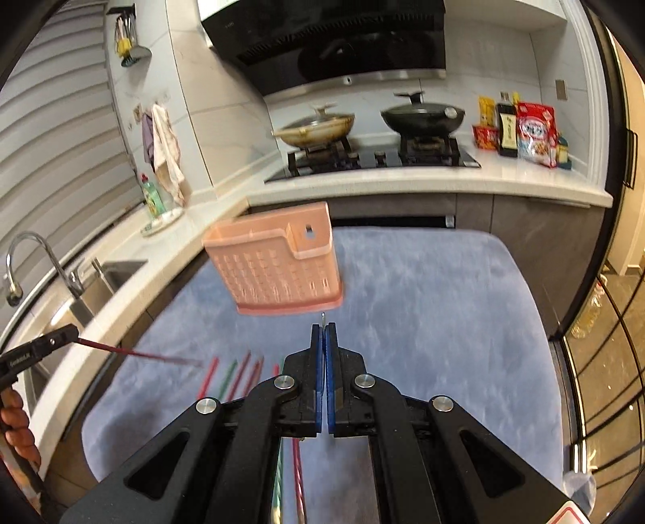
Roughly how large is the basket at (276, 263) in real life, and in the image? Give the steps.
Physical size ≈ 16.3 cm
Edge pixels: (263, 212), (280, 314)
Apparent size = sqrt((280 - 263)^2 + (314 - 212)^2) = 103 px
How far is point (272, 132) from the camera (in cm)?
118.3
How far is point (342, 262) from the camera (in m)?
0.47
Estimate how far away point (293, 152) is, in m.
0.91
